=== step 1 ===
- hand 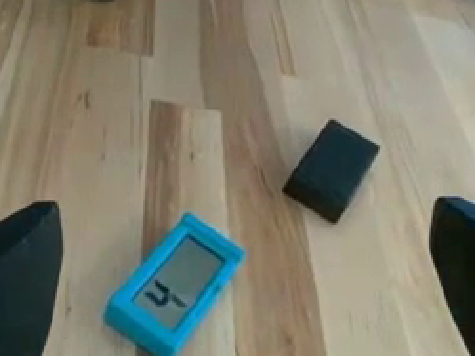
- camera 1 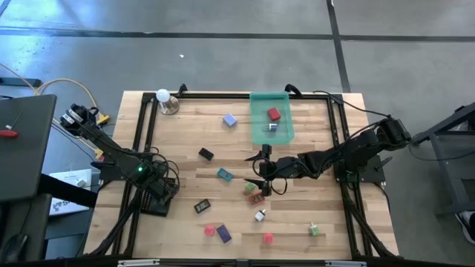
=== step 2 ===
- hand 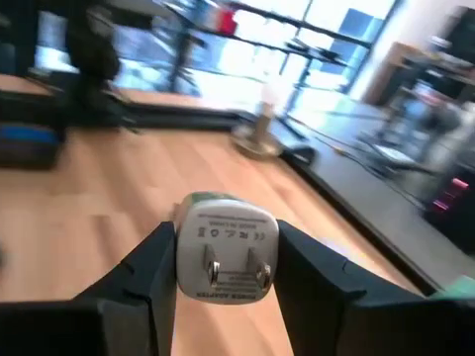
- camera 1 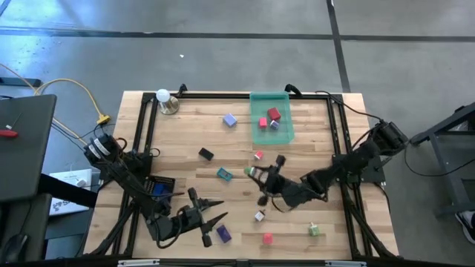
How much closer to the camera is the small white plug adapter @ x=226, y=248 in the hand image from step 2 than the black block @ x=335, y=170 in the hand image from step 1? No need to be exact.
26 centimetres.
